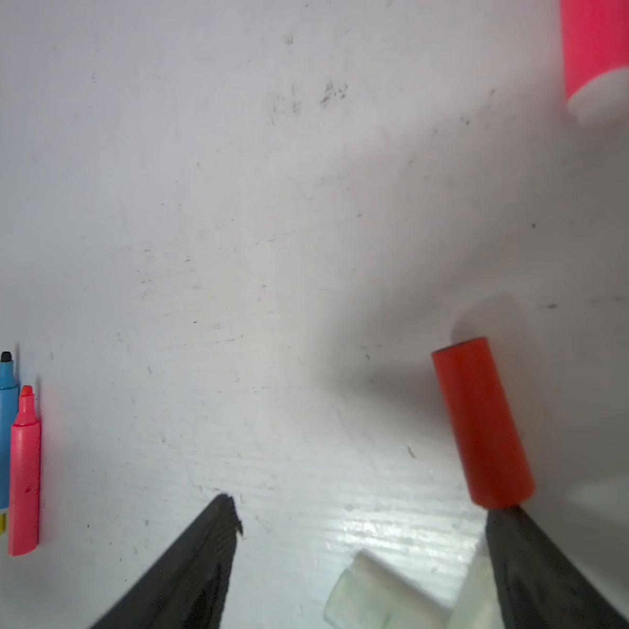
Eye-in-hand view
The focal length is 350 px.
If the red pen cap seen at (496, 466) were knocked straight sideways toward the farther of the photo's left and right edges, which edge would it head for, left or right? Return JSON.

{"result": "left"}

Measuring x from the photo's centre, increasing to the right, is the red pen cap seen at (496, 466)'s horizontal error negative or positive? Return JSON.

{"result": "positive"}

